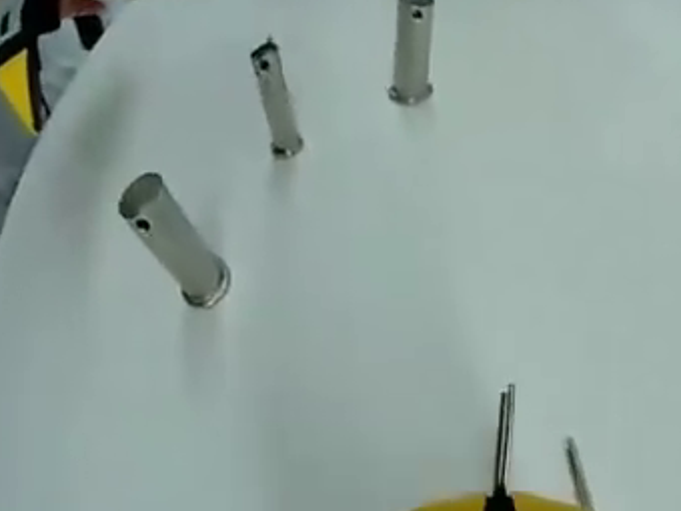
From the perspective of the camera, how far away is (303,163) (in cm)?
22.7

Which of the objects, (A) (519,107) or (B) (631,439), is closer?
(B) (631,439)

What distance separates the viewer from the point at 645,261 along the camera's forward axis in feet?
0.548

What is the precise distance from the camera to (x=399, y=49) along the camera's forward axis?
0.715 feet

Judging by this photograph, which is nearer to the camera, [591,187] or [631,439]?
[631,439]

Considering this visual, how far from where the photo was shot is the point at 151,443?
161mm

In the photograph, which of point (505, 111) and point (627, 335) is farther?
point (505, 111)

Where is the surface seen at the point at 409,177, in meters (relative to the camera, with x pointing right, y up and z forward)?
(0.034, 0.040, 0.211)

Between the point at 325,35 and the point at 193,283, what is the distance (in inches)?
8.88

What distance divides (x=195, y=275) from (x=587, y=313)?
0.170m

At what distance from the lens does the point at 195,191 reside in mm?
230

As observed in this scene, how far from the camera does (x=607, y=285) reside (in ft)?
0.538

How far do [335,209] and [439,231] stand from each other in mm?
52

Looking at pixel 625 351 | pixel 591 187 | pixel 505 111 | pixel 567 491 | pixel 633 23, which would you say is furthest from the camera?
pixel 633 23

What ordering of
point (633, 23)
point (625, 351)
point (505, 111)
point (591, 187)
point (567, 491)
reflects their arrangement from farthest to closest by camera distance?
point (633, 23) → point (505, 111) → point (591, 187) → point (625, 351) → point (567, 491)

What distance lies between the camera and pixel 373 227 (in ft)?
0.649

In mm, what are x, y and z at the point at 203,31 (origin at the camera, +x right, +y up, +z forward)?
(-146, 209, 349)

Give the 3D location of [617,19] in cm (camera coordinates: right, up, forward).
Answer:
(24.3, 24.7, 30.4)

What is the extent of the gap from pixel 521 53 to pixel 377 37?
10.8 cm

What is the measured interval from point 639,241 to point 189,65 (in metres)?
0.348

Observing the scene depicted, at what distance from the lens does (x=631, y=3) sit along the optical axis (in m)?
0.331

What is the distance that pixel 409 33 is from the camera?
205mm

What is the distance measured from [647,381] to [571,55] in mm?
252
